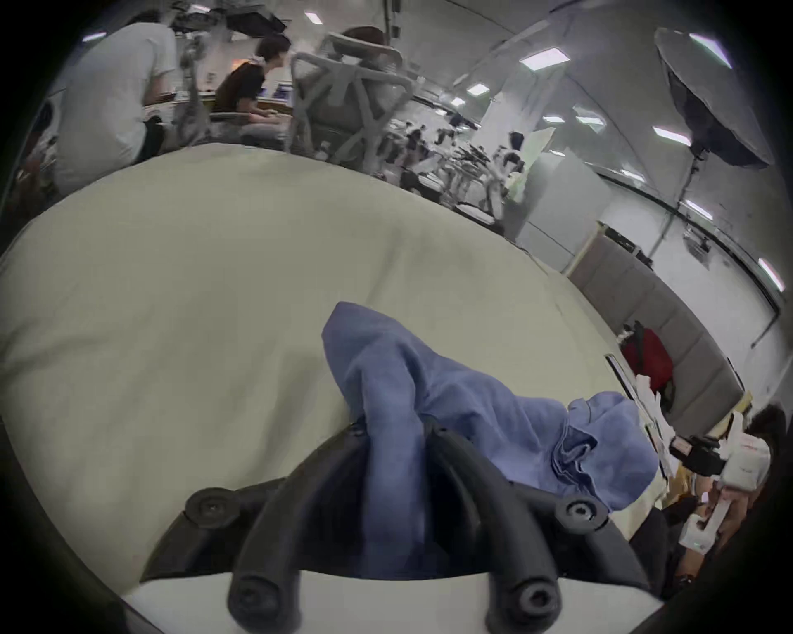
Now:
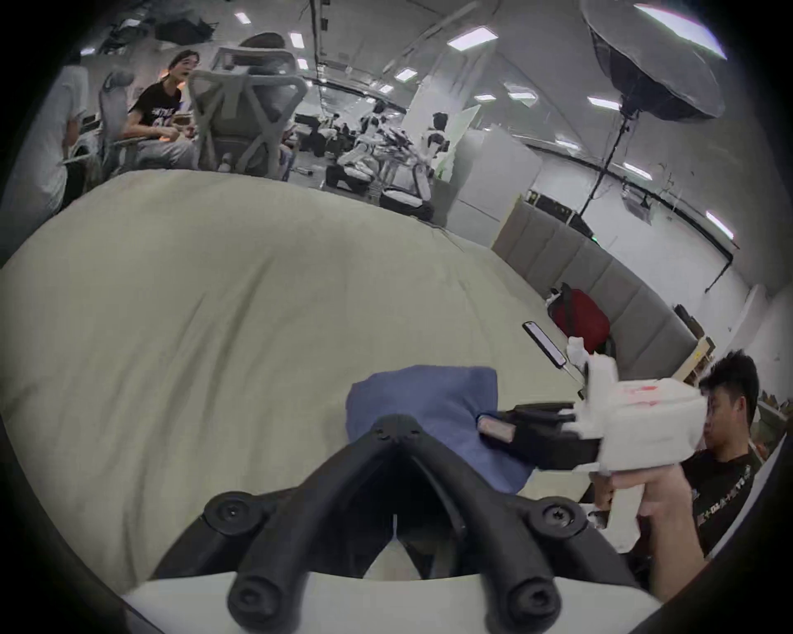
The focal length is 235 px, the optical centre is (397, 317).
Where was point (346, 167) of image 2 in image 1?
[420, 176]
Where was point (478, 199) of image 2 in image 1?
[548, 224]
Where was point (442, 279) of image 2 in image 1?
[544, 302]
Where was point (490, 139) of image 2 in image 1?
[564, 164]
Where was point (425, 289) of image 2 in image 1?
[536, 309]
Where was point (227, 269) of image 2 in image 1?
[368, 253]
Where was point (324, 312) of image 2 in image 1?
[474, 317]
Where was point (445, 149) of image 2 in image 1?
[520, 169]
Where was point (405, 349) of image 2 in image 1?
[539, 364]
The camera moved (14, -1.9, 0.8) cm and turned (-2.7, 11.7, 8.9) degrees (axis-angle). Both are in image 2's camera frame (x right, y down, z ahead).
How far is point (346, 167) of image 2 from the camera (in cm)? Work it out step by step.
Same point in image 1: (420, 176)
Lens distortion: too large to triangulate
Estimated depth ≈ 299.5 cm
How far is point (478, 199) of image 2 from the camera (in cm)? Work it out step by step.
Same point in image 1: (548, 224)
Lens distortion: too large to triangulate
Estimated depth ≈ 290.0 cm
